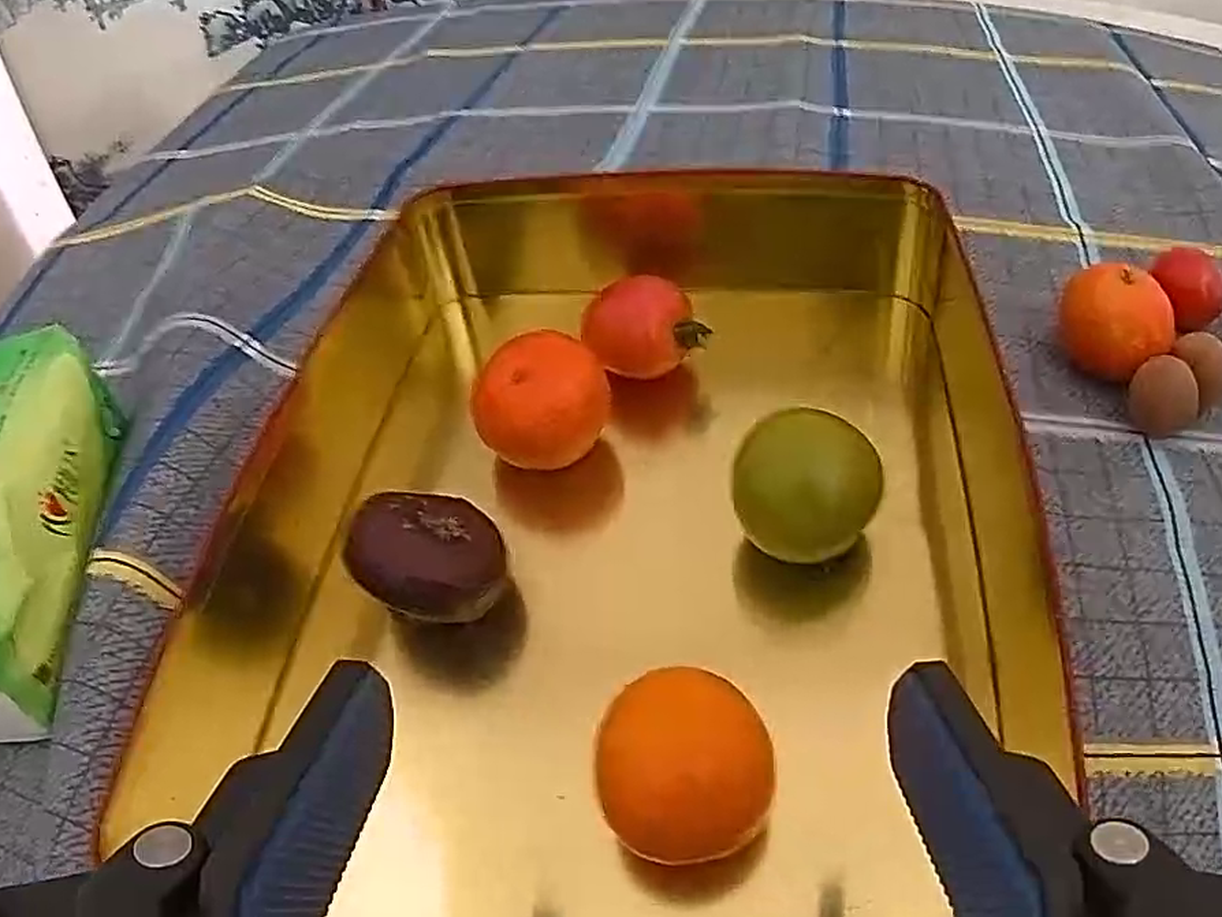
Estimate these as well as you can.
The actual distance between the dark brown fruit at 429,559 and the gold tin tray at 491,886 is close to 75 millimetres.
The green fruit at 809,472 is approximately 36 millimetres in width.
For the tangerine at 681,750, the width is 34 millimetres.
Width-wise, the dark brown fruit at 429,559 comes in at 40 millimetres.
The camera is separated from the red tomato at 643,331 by 247 millimetres.
